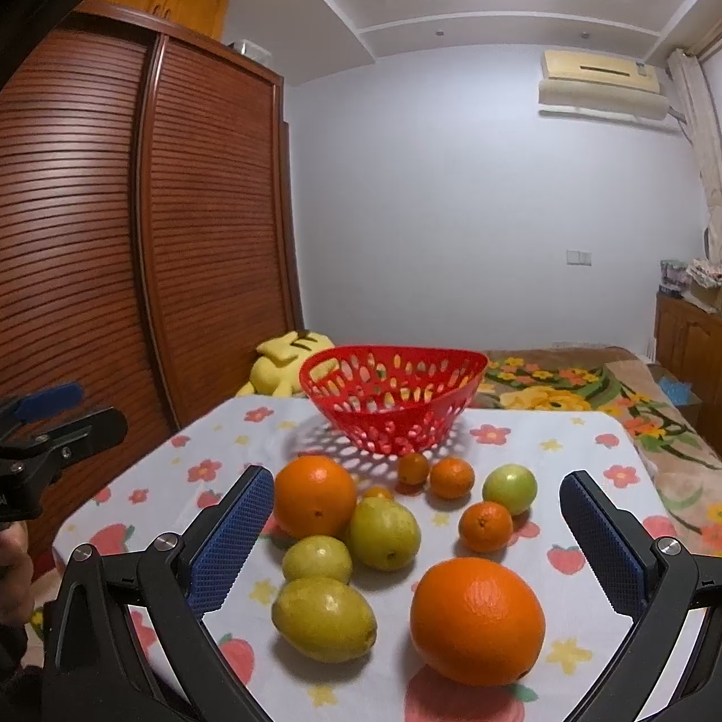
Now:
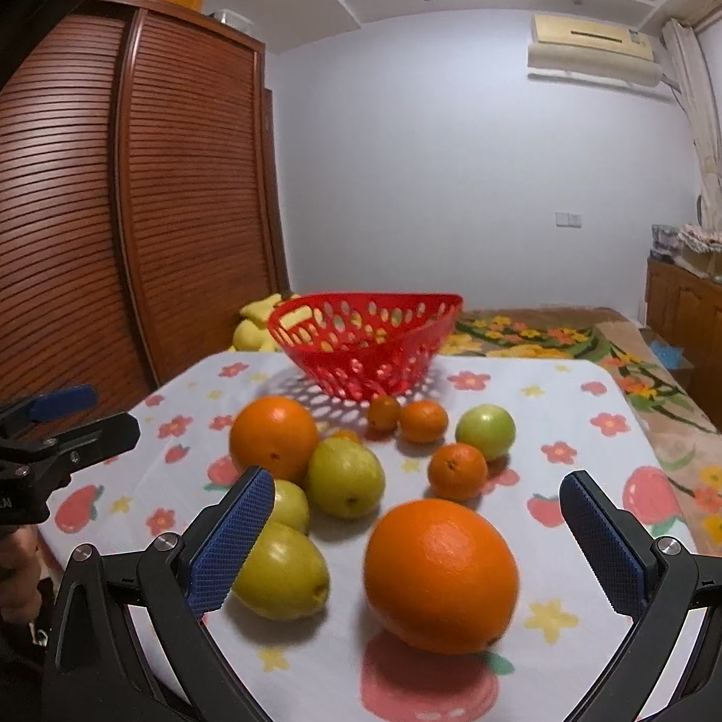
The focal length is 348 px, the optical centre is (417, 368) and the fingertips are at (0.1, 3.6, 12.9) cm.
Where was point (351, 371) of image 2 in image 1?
[383, 429]
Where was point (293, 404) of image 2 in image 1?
[329, 461]
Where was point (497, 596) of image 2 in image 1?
[524, 635]
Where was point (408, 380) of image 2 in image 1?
[435, 436]
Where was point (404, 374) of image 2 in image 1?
[431, 431]
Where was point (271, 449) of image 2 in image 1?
[314, 507]
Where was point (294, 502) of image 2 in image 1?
[339, 556]
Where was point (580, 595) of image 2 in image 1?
[594, 633]
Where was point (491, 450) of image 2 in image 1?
[516, 507]
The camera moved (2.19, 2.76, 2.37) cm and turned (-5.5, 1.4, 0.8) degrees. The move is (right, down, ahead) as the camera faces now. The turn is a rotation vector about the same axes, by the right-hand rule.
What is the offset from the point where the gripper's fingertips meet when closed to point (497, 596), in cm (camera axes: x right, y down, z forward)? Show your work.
In image 1: (524, 635)
Lens distortion: too large to triangulate
Depth by eye ≈ 12.2 cm
Right of the camera ≈ 3.4 cm
Down from the camera ≈ 9.7 cm
From the fingertips = (right, down, depth) − fingertips = (3.4, 9.7, 12.2) − (0.1, 3.6, 12.9) = (3.3, 6.1, -0.7) cm
Between the fingers? no
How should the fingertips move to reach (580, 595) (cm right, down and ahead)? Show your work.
In image 1: (594, 633)
Lens distortion: too large to triangulate
Depth by eye ≈ 16.6 cm
Right of the camera ≈ 10.3 cm
Down from the camera ≈ 14.3 cm
From the fingertips = (right, down, depth) − fingertips = (10.3, 14.3, 16.6) − (0.1, 3.6, 12.9) = (10.2, 10.7, 3.7) cm
Between the fingers? no
